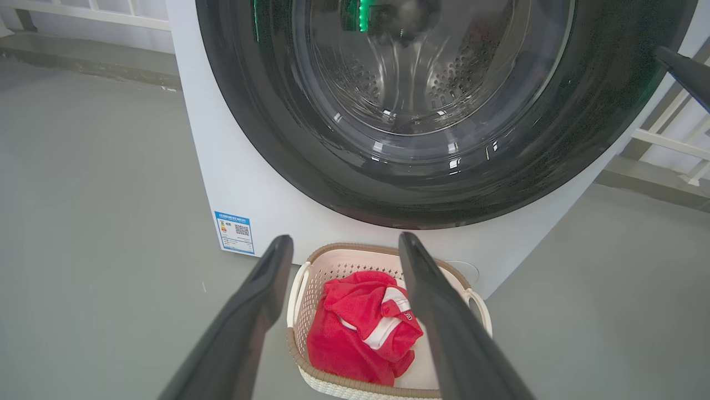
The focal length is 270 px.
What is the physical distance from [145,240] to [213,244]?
134 mm

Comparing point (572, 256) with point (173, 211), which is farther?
point (572, 256)

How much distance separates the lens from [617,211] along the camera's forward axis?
111.4 cm

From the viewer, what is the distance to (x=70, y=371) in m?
0.37

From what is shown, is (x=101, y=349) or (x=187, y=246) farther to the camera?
(x=187, y=246)

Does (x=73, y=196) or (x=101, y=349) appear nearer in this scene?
(x=101, y=349)

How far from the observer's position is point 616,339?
0.66 m

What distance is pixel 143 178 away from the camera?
2.151 feet

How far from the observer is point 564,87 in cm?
30.9

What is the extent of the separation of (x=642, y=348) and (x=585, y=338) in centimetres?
19.7

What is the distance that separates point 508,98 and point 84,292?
0.75 metres

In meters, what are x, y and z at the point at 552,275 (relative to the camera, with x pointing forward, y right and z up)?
(0.771, 0.579, -0.188)

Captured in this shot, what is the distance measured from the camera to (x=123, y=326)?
1.417 ft

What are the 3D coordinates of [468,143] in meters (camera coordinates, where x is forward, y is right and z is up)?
(0.392, 0.167, 0.100)

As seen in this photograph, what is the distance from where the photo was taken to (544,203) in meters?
0.39

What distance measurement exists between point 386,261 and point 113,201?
0.63 m

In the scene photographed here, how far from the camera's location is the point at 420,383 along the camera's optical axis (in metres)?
0.47
